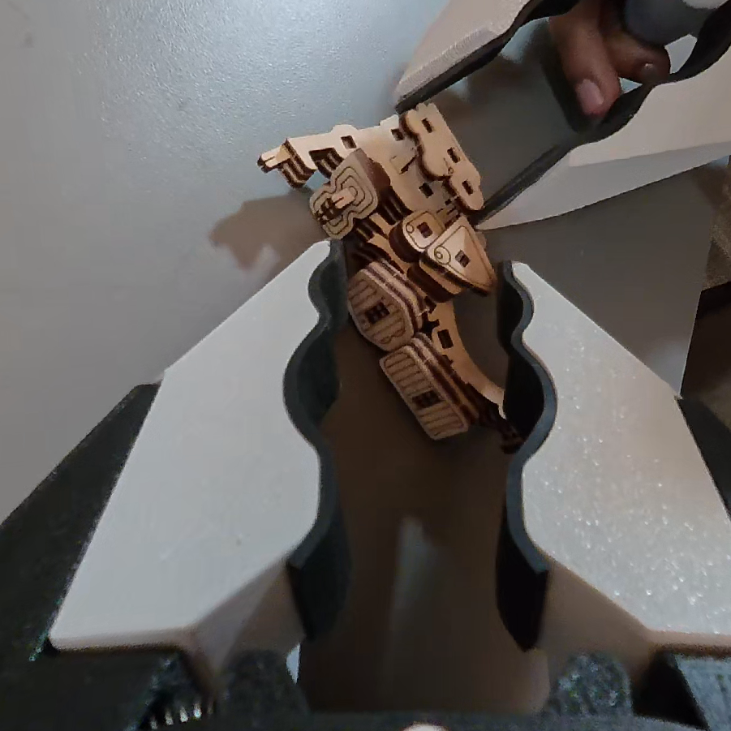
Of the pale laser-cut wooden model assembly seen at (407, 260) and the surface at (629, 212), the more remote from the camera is the surface at (629, 212).
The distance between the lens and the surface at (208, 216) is 5.7 inches.
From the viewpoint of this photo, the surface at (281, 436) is 3.5 inches away.
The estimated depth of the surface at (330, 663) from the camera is 5.4 inches.
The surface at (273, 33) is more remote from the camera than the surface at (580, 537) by 3.6 inches.
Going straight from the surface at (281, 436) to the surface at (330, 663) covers 2.8 inches.
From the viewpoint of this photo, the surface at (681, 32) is 7.1 inches away.
